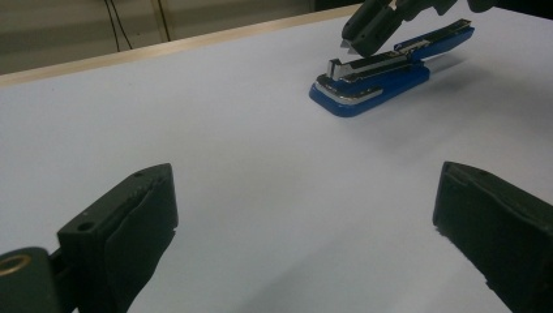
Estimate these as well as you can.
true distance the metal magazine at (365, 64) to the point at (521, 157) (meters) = 0.14
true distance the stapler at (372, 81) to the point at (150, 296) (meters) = 0.24
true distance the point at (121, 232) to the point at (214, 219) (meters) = 0.11
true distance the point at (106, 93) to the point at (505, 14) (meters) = 0.61
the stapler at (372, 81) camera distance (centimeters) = 27
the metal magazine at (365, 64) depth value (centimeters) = 26
